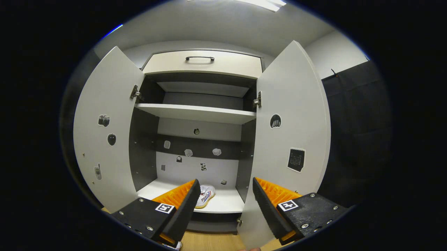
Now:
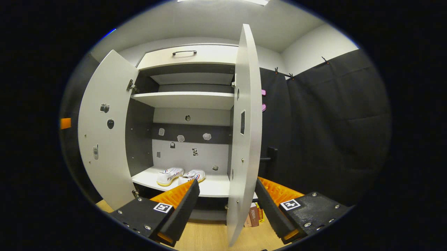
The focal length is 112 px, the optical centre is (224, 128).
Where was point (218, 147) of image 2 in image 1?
[228, 163]
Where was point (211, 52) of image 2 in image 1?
[229, 60]
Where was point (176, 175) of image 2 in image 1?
hidden
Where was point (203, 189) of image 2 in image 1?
[212, 208]
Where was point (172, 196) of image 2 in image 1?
on the gripper
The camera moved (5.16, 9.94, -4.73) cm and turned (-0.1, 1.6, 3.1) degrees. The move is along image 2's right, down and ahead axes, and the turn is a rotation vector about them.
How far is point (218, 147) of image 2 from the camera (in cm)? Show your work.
In image 1: (228, 163)
Lens distortion: too large to triangulate
Depth ≈ 67.3 cm
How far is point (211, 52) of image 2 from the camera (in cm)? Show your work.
In image 1: (229, 60)
Lens distortion: too large to triangulate
Depth ≈ 38.0 cm
